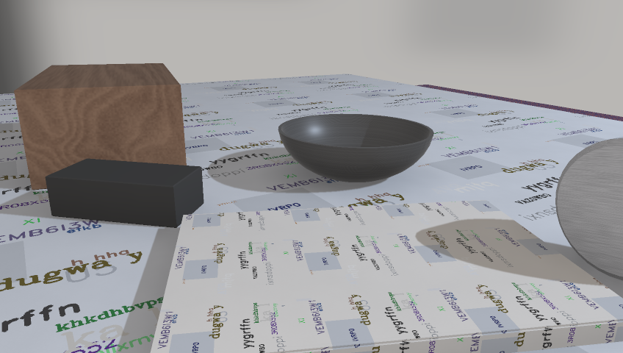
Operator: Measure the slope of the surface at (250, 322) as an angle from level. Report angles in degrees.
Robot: Approximately 0°.
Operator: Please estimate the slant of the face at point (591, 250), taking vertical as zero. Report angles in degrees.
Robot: Approximately 0°.
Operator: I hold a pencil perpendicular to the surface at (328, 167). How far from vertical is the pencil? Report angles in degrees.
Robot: Approximately 52°.
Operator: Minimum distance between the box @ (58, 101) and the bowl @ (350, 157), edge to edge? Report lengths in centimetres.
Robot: Approximately 8.9 cm.
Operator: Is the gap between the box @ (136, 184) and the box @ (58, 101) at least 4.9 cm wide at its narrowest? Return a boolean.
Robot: False
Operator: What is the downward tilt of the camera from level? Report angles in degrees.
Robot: Approximately 18°.
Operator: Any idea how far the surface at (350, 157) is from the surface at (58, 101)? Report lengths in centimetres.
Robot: Approximately 25.4 cm.
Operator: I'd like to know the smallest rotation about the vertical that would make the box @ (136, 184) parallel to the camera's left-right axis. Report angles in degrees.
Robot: Approximately 11°.
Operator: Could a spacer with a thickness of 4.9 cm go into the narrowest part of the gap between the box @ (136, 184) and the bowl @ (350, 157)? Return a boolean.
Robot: True
